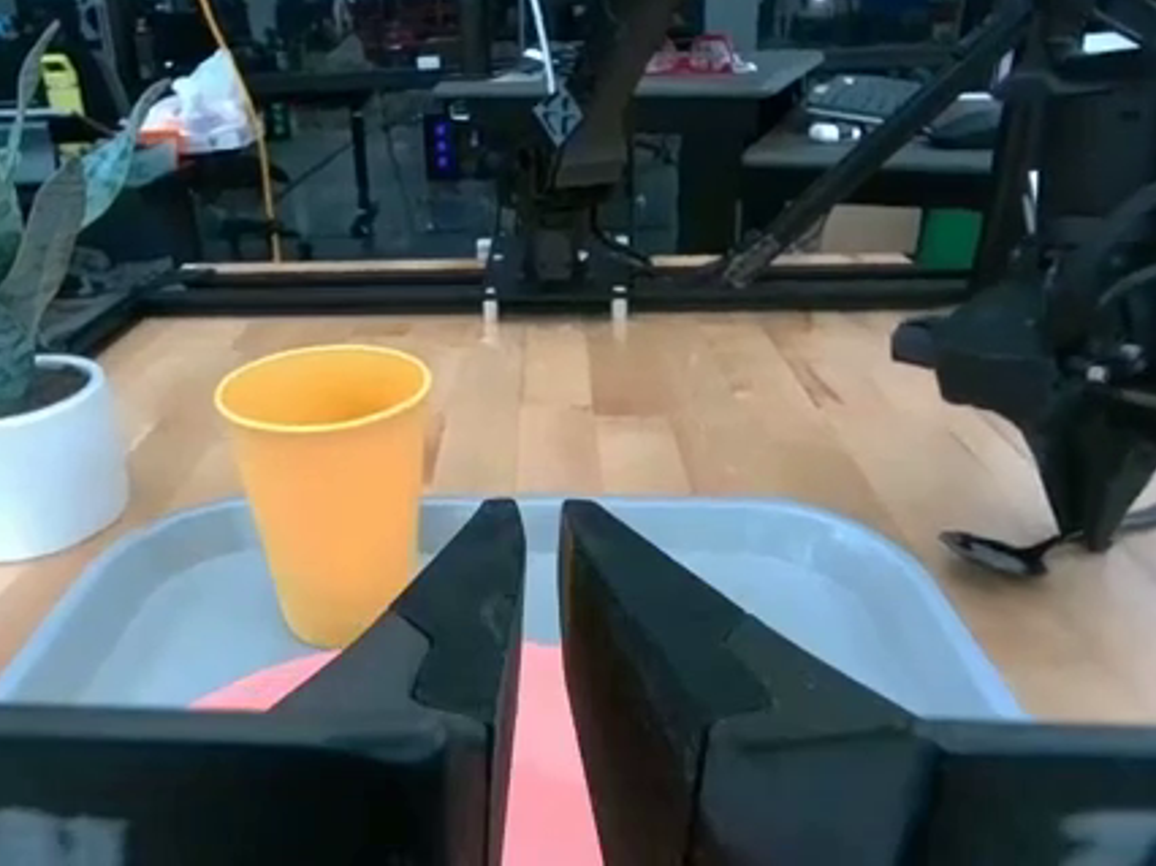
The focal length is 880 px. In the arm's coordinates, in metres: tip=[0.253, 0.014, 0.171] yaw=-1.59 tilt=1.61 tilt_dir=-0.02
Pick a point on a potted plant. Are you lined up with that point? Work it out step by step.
Potted plant: pixel (12, 427)
Going straight down, the gripper lands: below the image
Error right in the image ≈ -0.222 m
Error up in the image ≈ 0.285 m
Image right, in the arm's axes = (cos(yaw), sin(yaw)) = (cos(-1.59), sin(-1.59)) = (-0.019, -1.000)
Image up, in the arm's axes = (-sin(yaw), cos(yaw)) = (1.000, -0.019)
Move = error right × image right + error up × image up = -0.222 × (-0.019, -1.000) + 0.285 × (1.000, -0.019) = (0.289, 0.217) m
Goal = tip + move = (0.253, 0.014) + (0.289, 0.217) = (0.542, 0.231) m
Distance to move = √(0.289² + 0.217²) = 0.361 m
Lined up (within 0.02 m)? 0.361 ≥ 0.02, so no
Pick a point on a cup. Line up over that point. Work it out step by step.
Cup: pixel (356, 498)
Going straight down, the gripper lands: below the image
Error right in the image ≈ -0.051 m
Error up in the image ≈ 0.205 m
Image right, in the arm's axes = (cos(yaw), sin(yaw)) = (cos(-1.59), sin(-1.59)) = (-0.019, -1.000)
Image up, in the arm's axes = (-sin(yaw), cos(yaw)) = (1.000, -0.019)
Move = error right × image right + error up × image up = -0.051 × (-0.019, -1.000) + 0.205 × (1.000, -0.019) = (0.206, 0.047) m
Goal = tip + move = (0.253, 0.014) + (0.206, 0.047) = (0.459, 0.061) m
Distance to move = √(0.206² + 0.047²) = 0.211 m
Lined up to begin with (within 0.02 m)? 0.211 ≥ 0.02, so no
